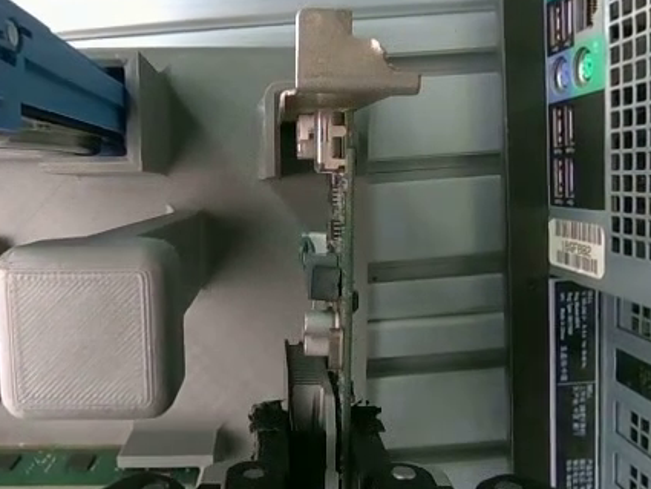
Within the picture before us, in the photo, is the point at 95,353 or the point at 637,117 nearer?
the point at 95,353

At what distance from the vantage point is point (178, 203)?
23.1 centimetres

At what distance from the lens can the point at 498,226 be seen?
244mm

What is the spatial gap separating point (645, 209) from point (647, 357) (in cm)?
6.2

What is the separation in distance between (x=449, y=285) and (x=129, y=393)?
171 mm

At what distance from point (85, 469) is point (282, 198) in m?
0.128

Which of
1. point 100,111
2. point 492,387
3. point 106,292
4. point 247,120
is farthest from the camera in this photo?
point 492,387

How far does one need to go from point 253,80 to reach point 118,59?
0.185ft

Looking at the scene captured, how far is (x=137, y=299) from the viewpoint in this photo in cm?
9.4

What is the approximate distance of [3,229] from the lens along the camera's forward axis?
0.745ft

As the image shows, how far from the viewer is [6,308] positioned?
3.64 inches

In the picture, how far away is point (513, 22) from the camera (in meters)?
0.220

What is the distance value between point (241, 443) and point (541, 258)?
0.138 metres

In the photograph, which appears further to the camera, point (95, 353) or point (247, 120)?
point (247, 120)

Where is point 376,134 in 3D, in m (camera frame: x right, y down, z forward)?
(0.019, -0.043, 0.237)

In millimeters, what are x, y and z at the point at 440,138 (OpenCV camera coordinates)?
(44, -41, 238)

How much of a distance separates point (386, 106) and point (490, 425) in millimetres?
137

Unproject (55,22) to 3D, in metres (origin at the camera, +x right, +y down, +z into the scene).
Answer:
(-0.102, -0.084, 0.221)

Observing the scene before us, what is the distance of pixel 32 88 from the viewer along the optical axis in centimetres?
11.6

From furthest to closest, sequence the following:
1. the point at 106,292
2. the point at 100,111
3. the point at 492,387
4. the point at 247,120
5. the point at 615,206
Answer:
1. the point at 492,387
2. the point at 247,120
3. the point at 615,206
4. the point at 100,111
5. the point at 106,292

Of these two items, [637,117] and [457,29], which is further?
[457,29]

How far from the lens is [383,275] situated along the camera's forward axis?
0.799 feet

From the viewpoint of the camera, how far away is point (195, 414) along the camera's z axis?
240 mm
